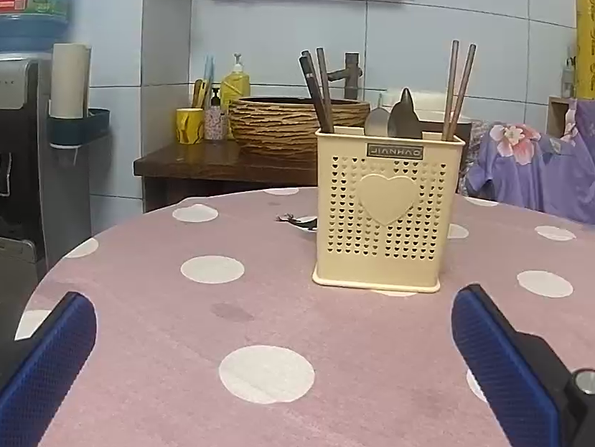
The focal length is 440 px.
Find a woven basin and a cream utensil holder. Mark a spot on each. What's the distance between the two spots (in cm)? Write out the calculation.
Woven basin: at (275, 126), depth ≈ 105.8 cm
Cream utensil holder: at (387, 193), depth ≈ 40.9 cm
Gap across the image ≈ 16.1 cm
Depth gap = 105.8 − 40.9 = 64.9 cm
Total distance = √(gap across the image² + depth gap²) = √(16.1² + 64.9²) = 66.9 cm
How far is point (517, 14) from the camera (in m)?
1.32
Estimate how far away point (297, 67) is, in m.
1.45
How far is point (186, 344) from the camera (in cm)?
32.9
